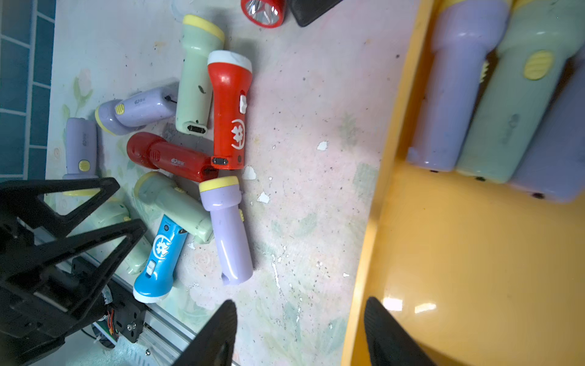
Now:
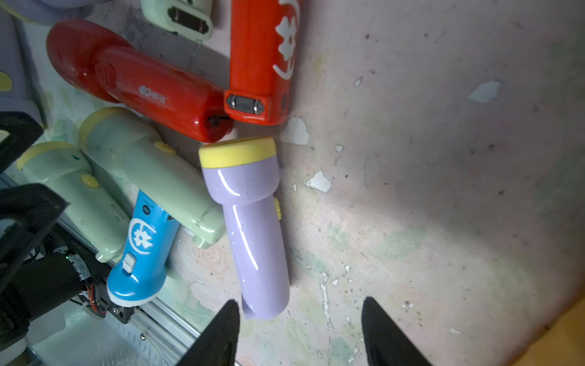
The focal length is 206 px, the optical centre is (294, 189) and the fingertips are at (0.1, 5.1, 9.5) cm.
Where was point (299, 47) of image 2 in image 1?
[247, 134]
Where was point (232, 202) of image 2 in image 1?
[215, 208]
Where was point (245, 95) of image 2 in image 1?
[220, 157]
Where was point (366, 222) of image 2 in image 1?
[289, 216]
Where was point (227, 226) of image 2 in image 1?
[213, 224]
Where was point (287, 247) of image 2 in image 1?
[250, 241]
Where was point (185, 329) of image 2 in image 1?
[183, 334]
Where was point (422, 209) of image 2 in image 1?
[312, 203]
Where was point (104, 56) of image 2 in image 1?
[154, 146]
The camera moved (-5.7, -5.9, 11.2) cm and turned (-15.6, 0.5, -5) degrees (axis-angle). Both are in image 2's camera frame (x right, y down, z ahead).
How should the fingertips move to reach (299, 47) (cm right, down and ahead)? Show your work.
Match in image 1: (247, 134)
Lens distortion: small
Without the rotation = (247, 134) rotated by (15.6, -0.5, 5) degrees = (247, 63)
Parallax in x = 247 - 299 = -52 px
Pixels from centre = 247 - 294 = -47 px
Depth = (focal length * move right - pixels from centre * move ahead) / parallax = (206 * (-5.7) - (-47) * 11.2) / (-52) = (-1174.2 - (-526.4)) / (-52) = -647.8 / (-52) = 12.5 cm
Right of the camera ≈ 0.3 cm
Down from the camera ≈ -8.1 cm
From the fingertips = (right, down, depth) - fingertips = (0.3, -8.1, 12.5) - (0.1, 5.1, 9.5) = (0.2, -13.2, 3.0) cm
Between the fingers? no
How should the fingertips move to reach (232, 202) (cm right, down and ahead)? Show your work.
Match in image 1: (215, 208)
Lens distortion: small
Without the rotation = (215, 208) rotated by (15.6, -0.5, 5) degrees = (213, 144)
Parallax in y = 144 - 202 = -58 px
Pixels from centre = 144 - 189 = -45 px
Depth = (focal length * move down - pixels from centre * move ahead) / parallax = (206 * (-5.9) - (-45) * 11.2) / (-58) = (-1215.4 - (-504)) / (-58) = -711.4 / (-58) = 12.3 cm
Right of the camera = (x - centre x) * depth / focal length = (232 - 294) * 12.3 / 206 = -3.7 cm
Down from the camera = (y - centre y) * depth / focal length = (202 - 189) * 12.3 / 206 = 0.8 cm
From the fingertips = (right, down, depth) - fingertips = (-3.7, 0.8, 12.3) - (0.1, 5.1, 9.5) = (-3.8, -4.3, 2.8) cm
Between the fingers? no
